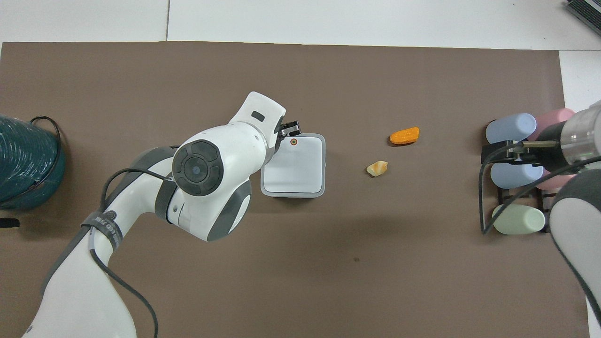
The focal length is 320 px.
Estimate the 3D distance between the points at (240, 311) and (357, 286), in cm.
30.9
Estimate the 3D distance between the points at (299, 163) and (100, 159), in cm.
55.8
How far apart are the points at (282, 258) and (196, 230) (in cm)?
42.3
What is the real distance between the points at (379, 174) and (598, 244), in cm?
59.0
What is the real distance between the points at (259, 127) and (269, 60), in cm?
47.5
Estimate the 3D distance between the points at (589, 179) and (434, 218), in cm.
58.1
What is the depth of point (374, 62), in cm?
92.7
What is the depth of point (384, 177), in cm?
88.1
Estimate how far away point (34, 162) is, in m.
0.768
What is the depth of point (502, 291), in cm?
84.7
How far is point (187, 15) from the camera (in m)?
0.938
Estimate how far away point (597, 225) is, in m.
0.280
